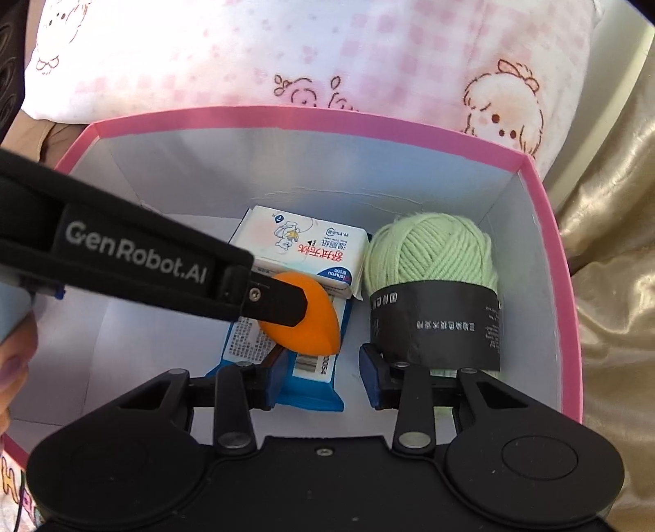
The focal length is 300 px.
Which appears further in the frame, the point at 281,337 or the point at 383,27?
the point at 383,27

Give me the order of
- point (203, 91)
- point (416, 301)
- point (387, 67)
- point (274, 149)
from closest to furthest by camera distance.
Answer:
1. point (416, 301)
2. point (274, 149)
3. point (387, 67)
4. point (203, 91)

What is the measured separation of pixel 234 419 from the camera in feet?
0.21

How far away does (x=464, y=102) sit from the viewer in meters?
0.19

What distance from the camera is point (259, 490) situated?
44mm

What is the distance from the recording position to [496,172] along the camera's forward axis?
0.478 feet

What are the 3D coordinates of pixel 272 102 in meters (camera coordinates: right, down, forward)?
(-0.041, -0.148, 0.216)

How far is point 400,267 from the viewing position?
147 mm

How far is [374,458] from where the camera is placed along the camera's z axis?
0.176 feet

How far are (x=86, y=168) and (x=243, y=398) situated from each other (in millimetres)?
192

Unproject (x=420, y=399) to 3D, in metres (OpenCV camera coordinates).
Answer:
(0.025, 0.030, 0.073)

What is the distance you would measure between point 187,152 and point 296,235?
0.09m

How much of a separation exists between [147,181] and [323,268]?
15.4 centimetres

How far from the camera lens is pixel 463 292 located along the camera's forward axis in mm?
133

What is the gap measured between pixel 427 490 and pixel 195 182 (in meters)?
0.22

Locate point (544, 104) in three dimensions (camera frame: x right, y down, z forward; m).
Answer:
(0.199, -0.162, 0.184)

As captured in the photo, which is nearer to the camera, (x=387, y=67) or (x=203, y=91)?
(x=387, y=67)

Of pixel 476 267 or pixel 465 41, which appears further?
pixel 465 41

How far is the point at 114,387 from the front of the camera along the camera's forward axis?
0.18 m

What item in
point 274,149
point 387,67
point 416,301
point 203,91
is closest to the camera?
point 416,301

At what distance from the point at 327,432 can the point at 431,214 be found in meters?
0.14

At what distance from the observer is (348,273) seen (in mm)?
167

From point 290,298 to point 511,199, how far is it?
0.13 meters
